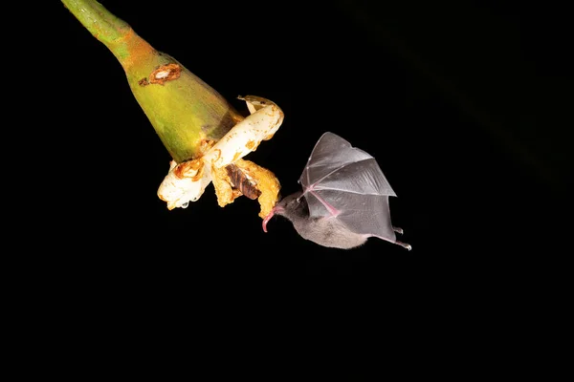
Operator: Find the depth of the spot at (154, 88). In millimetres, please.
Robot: 434 mm
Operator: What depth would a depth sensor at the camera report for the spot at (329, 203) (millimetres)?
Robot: 436 mm
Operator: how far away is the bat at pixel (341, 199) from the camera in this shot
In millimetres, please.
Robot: 437 mm
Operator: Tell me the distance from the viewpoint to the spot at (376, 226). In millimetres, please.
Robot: 437 mm
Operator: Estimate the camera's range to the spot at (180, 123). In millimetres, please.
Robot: 433 mm
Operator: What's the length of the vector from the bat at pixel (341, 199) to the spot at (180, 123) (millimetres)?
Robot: 101 mm
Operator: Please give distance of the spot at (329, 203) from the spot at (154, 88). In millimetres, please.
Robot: 119 mm
